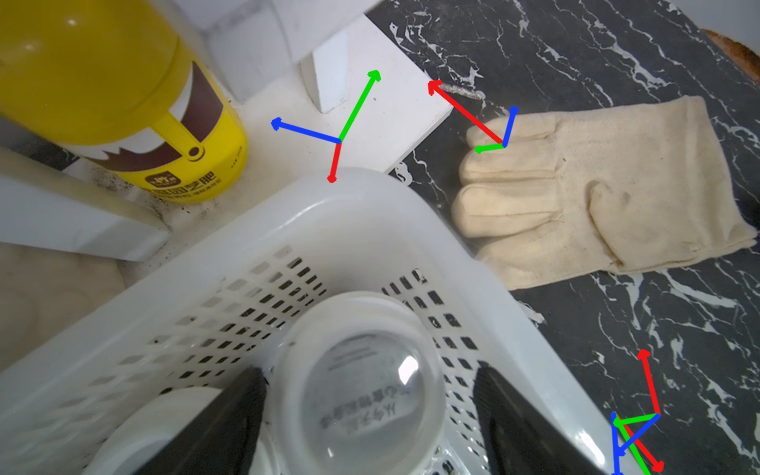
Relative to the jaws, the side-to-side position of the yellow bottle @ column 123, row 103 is 90mm to the left.
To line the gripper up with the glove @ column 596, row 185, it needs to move 182mm to the right.
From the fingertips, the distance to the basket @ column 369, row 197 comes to 62mm.
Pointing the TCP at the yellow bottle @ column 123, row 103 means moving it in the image up.
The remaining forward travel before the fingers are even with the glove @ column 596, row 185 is 144mm.
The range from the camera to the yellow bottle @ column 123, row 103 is 96mm.
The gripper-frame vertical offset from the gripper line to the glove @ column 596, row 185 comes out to 23mm up.
